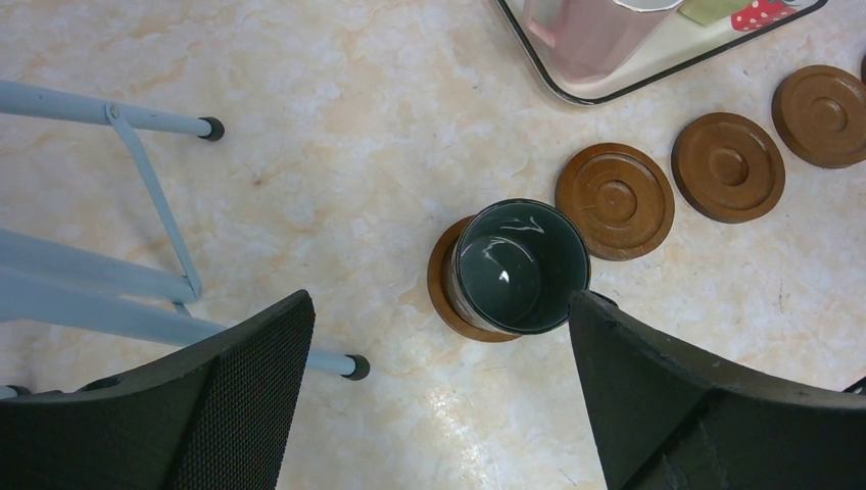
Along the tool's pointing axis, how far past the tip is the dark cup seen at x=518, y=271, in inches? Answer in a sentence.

The gripper's remaining advance to be level with the dark cup seen at x=518, y=271 is 5.7 inches.

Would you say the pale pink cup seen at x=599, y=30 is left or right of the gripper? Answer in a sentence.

To bring the tool in line with the pale pink cup seen at x=599, y=30, nudge it right.

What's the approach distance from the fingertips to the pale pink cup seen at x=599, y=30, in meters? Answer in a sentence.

Only counting the approach direction, the pale pink cup seen at x=599, y=30 is forward of the fingertip plane by 0.268 meters.

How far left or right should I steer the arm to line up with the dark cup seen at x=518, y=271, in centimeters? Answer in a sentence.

The lateral move that lines the hand up with the dark cup seen at x=518, y=271 is 6.6 centimeters right.

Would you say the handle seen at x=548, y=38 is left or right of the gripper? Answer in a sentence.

Relative to the gripper, the handle seen at x=548, y=38 is on the right.

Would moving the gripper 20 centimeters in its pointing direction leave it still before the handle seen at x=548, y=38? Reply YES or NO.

YES.

